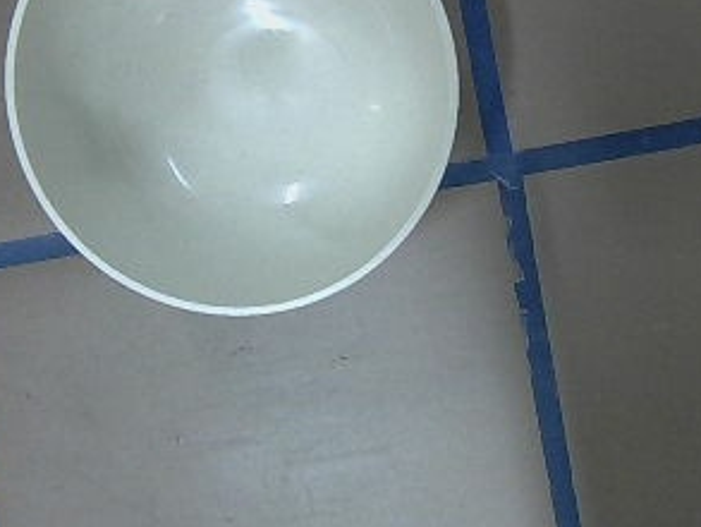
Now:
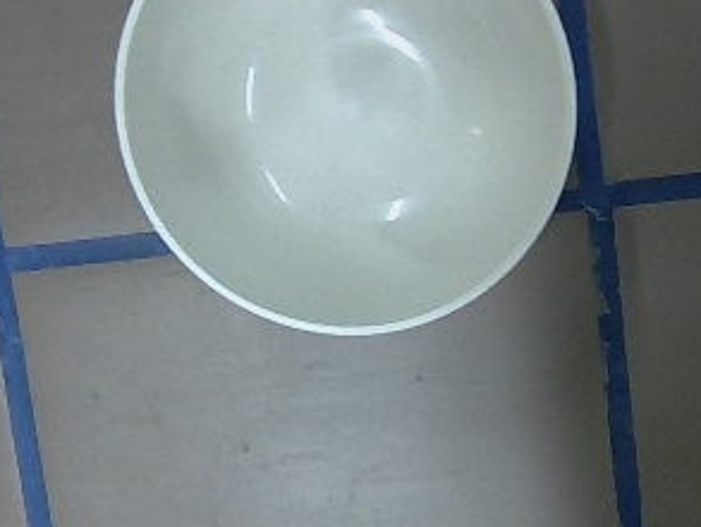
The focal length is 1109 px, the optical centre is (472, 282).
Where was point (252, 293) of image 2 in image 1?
[158, 281]
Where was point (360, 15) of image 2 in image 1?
[254, 3]
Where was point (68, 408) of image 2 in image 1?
[1, 409]
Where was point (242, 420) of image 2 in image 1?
[173, 410]
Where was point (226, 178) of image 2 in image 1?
[135, 171]
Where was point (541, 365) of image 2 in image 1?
[463, 337]
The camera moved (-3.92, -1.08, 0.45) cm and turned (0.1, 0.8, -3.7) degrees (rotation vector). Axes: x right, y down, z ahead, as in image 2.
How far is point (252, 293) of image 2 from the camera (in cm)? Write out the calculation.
Same point in image 1: (158, 281)
Lens distortion: small
Corrected for the turn = (158, 281) rotated by (-0.1, -0.8, 3.7) degrees = (142, 262)
Shift in x = 142 - 252 = -110 px
Pixels from centre = 142 - 472 = -330 px
Depth = (focal length · move right - pixels from centre · move ahead) / shift = (1109 · (-3.92) - (-330) · 0.45) / (-110) = (-4347.28 - (-148.5)) / (-110) = -4198.78 / (-110) = 38.2 cm
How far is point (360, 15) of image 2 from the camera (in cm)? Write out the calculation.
Same point in image 1: (254, 3)
Lens distortion: small
Corrected for the turn = (254, 3) rotated by (-0.1, -0.8, 3.7) degrees = (256, -10)
Shift in x = 256 - 360 = -104 px
Pixels from centre = 256 - 472 = -216 px
Depth = (focal length · move right - pixels from centre · move ahead) / shift = (1109 · (-3.92) - (-216) · 0.45) / (-104) = (-4347.28 - (-97.2)) / (-104) = -4250.08 / (-104) = 40.9 cm
